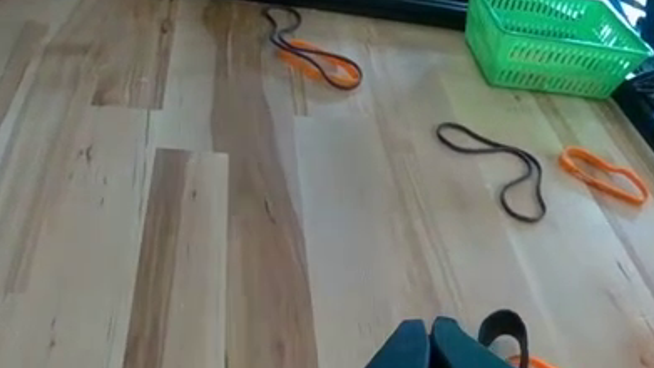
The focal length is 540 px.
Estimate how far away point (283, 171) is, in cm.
35.0
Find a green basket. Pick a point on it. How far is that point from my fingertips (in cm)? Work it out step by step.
Where the fingertips would meet: pixel (435, 340), depth ~ 10.9 cm
Green basket: pixel (551, 40), depth ~ 45.4 cm
Ahead = object depth - fingertip depth = 45.4 - 10.9 = 34.5 cm
Right of the fingertips ~ 13.1 cm
Down from the fingertips ~ -19.2 cm
Total distance = sqrt(ahead**2 + right**2 + down**2) = sqrt(34.5**2 + 13.1**2 + (-19.2)**2) = 41.6 cm
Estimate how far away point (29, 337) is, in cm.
23.8
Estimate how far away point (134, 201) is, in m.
0.305
